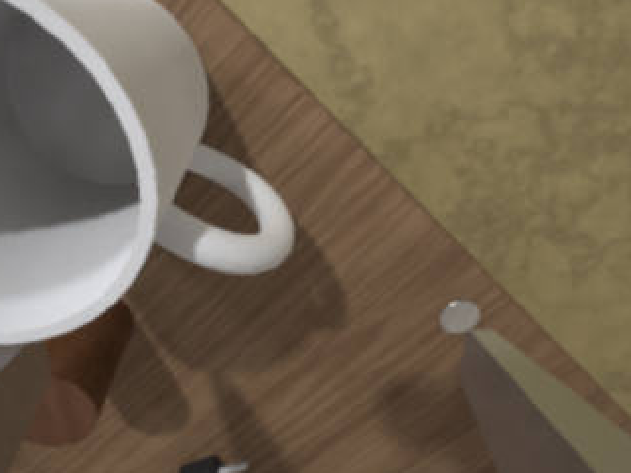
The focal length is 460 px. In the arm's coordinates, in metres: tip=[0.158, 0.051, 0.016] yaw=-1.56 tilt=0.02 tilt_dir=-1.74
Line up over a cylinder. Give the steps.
Cylinder: at (81, 377)
Going straight down, the gripper lands at: (257, 220)
Error right in the image ≈ -0.063 m
Error up in the image ≈ -0.038 m
Image right, in the arm's axes = (cos(yaw), sin(yaw)) = (cos(-1.56), sin(-1.56)) = (0.011, -1.000)
Image up, in the arm's axes = (-sin(yaw), cos(yaw)) = (1.000, 0.011)
Move = error right × image right + error up × image up = -0.063 × (0.011, -1.000) + (-0.038) × (1.000, 0.011) = (-0.039, 0.063) m
Target = tip + move = (0.158, 0.051) + (-0.039, 0.063) = (0.119, 0.114) m
Length of the move = √((-0.039)² + 0.063²) = 0.074 m
Lined up before the move (within 0.02 m)? 0.074 ≥ 0.02, so no
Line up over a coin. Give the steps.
Coin: at (458, 316)
Going straight down, the gripper lands at: (257, 220)
Error right in the image ≈ 0.094 m
Error up in the image ≈ -0.050 m
Image right, in the arm's axes = (cos(yaw), sin(yaw)) = (cos(-1.56), sin(-1.56)) = (0.011, -1.000)
Image up, in the arm's axes = (-sin(yaw), cos(yaw)) = (1.000, 0.011)
Move = error right × image right + error up × image up = 0.094 × (0.011, -1.000) + (-0.050) × (1.000, 0.011) = (-0.049, -0.095) m
Target = tip + move = (0.158, 0.051) + (-0.049, -0.095) = (0.109, -0.044) m
Length of the move = √((-0.049)² + (-0.095)²) = 0.107 m
Lined up before the move (within 0.02 m)? 0.107 ≥ 0.02, so no
